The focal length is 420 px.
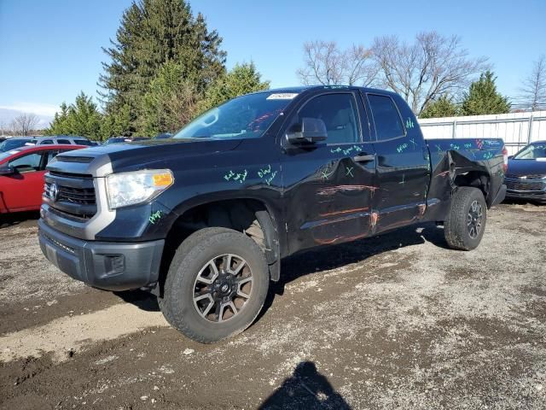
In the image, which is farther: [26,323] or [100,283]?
[26,323]

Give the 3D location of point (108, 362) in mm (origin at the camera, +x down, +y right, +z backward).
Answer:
(1116, -1165, -2984)

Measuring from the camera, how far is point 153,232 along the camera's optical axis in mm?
2816

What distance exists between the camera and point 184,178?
115 inches

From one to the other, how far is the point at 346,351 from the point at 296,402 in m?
0.71

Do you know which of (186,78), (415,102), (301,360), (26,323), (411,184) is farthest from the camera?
(415,102)

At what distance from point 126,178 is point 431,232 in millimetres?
5565

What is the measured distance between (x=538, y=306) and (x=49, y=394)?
4042mm

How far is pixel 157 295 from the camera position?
10.1 ft

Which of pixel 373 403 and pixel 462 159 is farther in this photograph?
pixel 462 159

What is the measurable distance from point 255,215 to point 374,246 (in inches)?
121

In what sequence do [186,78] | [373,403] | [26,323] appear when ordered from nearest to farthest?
[373,403], [26,323], [186,78]

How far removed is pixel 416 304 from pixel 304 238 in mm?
1276

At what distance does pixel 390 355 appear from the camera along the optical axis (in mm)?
3021

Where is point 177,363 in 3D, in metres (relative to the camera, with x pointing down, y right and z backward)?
(1.11, -0.67, -2.96)

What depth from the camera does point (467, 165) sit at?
535cm

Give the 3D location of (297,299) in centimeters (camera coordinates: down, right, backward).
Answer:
(92, 24, -412)

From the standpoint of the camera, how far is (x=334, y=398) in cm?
254

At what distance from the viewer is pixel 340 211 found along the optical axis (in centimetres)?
386

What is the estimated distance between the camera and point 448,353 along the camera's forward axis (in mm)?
3049

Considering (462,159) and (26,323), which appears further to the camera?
(462,159)

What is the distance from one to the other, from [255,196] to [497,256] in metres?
3.87

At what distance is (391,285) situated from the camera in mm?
4441
